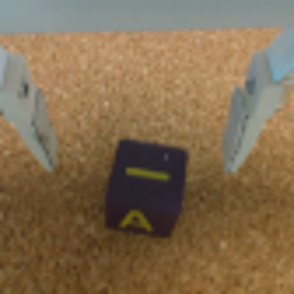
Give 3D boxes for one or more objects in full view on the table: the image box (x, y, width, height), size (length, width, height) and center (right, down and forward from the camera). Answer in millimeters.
dark purple cube: [105, 140, 84, 98]; [35, 35, 36]; [-1, 22, 185] mm

